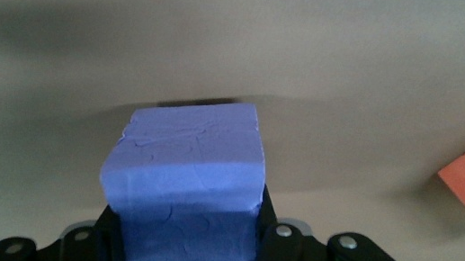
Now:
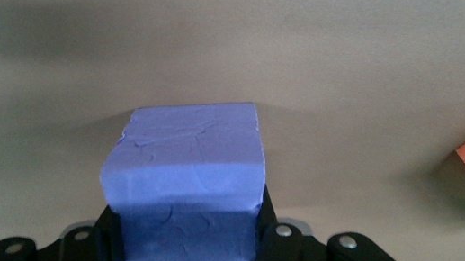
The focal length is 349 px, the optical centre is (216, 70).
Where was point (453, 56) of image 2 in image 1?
[431, 90]
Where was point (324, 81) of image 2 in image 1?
[315, 114]
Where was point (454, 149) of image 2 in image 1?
[437, 171]
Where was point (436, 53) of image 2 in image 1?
[416, 88]
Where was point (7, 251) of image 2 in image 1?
on the gripper
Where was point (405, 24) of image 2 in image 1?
[386, 64]
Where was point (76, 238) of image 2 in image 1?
on the gripper
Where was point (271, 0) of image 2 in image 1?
[265, 47]
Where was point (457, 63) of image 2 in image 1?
[435, 97]
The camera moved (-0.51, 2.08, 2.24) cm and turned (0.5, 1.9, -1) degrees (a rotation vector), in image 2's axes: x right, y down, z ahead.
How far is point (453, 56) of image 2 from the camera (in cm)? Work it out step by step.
Match in image 1: (431, 90)
Lens distortion: small
Without the rotation = (431, 90) rotated by (-0.5, -1.9, 1) degrees = (415, 96)
Shift in y = 96 − 56 = 40 px
Pixels from centre = 96 − 70 = 26 px
Depth = (focal length × move down − pixels from centre × move ahead) / shift = (349 × 2.08 − 26 × 2.24) / 40 = (725.92 − 58.24) / 40 = 667.68 / 40 = 16.7 cm
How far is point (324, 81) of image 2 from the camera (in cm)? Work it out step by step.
Match in image 1: (315, 114)
Lens distortion: small
Without the rotation = (315, 114) rotated by (-0.5, -1.9, 1) degrees = (302, 118)
Shift in y = 118 − 81 = 37 px
Pixels from centre = 118 − 70 = 48 px
Depth = (focal length × move down − pixels from centre × move ahead) / shift = (349 × 2.08 − 48 × 2.24) / 37 = (725.92 − 107.52) / 37 = 618.4 / 37 = 16.7 cm
